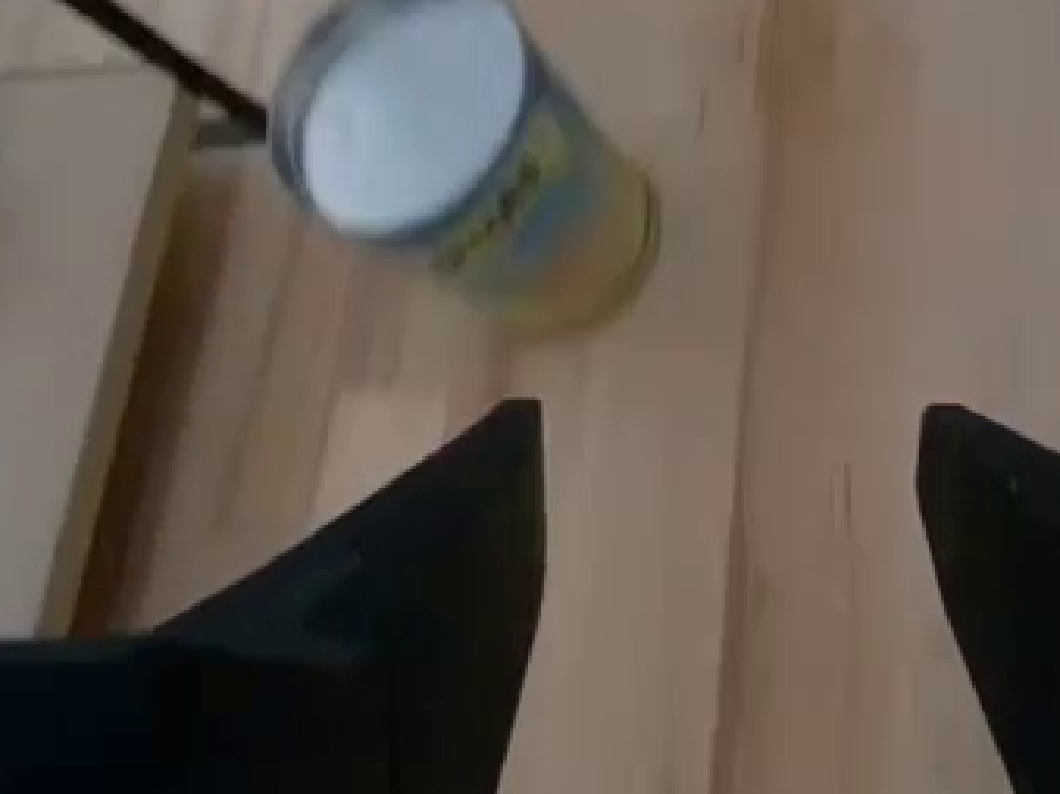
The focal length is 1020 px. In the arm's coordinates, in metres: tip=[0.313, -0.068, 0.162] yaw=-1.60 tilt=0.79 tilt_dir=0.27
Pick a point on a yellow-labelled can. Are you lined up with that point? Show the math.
Yellow-labelled can: at (454, 132)
Going straight down, the gripper lands at: (894, 609)
Error right in the picture ~ -0.081 m
Error up in the picture ~ 0.097 m
Picture right, in the arm's axes = (cos(yaw), sin(yaw)) = (cos(-1.60), sin(-1.60)) = (-0.029, -1.000)
Picture up, in the arm's axes = (-sin(yaw), cos(yaw)) = (1.000, -0.029)
Move = error right * picture right + error up * picture up = -0.081 * (-0.029, -1.000) + 0.097 * (1.000, -0.029) = (0.099, 0.078) m
Target = tip + move = (0.313, -0.068) + (0.099, 0.078) = (0.412, 0.010) m
Distance to move = sqrt(0.099**2 + 0.078**2) = 0.126 m
Lined up (within 0.02 m)? 0.126 >= 0.02, so no
